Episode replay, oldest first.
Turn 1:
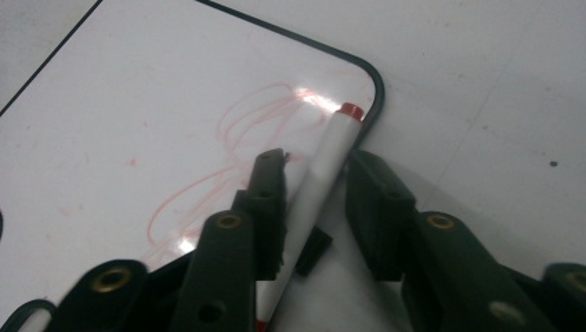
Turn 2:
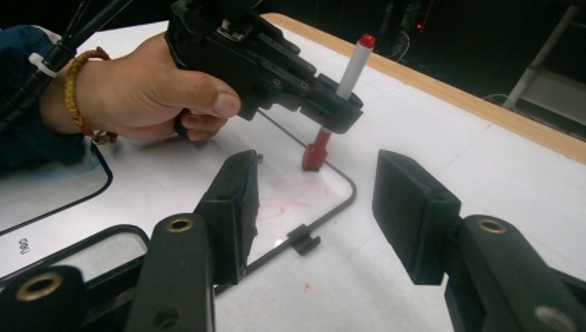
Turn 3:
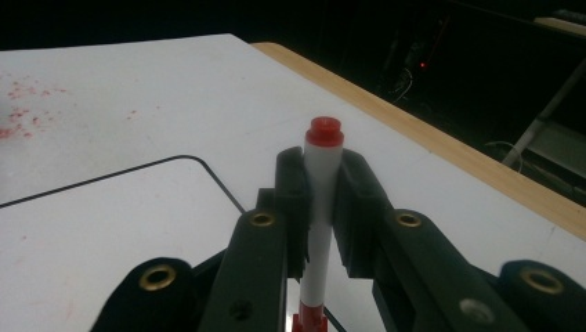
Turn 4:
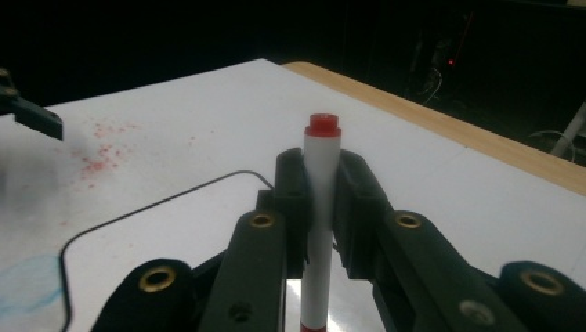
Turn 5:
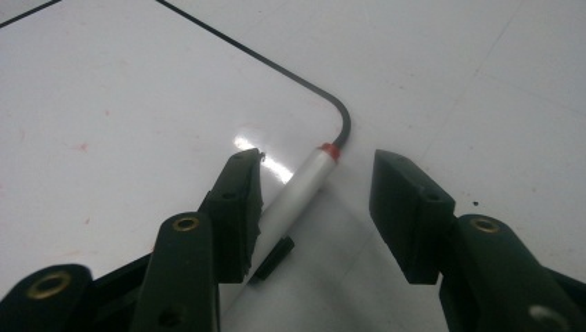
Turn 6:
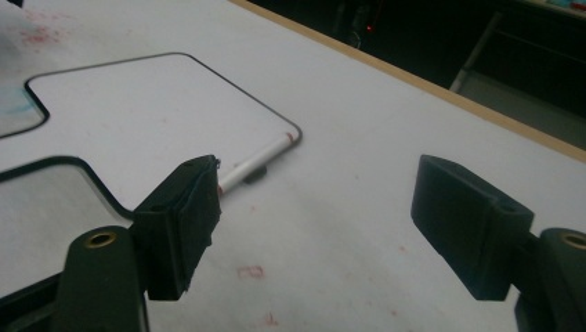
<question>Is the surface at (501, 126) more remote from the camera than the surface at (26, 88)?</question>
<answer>yep</answer>
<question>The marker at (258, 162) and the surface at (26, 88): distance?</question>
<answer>21.0cm</answer>
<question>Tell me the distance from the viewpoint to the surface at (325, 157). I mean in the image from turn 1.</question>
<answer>9.5cm</answer>
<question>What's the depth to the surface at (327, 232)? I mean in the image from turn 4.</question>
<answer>9.9cm</answer>
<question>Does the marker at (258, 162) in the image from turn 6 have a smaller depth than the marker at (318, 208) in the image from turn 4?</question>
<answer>nope</answer>
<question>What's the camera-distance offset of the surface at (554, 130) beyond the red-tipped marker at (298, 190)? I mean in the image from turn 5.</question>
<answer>2.1cm</answer>
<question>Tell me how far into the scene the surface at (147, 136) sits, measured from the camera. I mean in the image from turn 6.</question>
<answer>23.3cm</answer>
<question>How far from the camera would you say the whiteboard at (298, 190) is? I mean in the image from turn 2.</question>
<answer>24.8cm</answer>
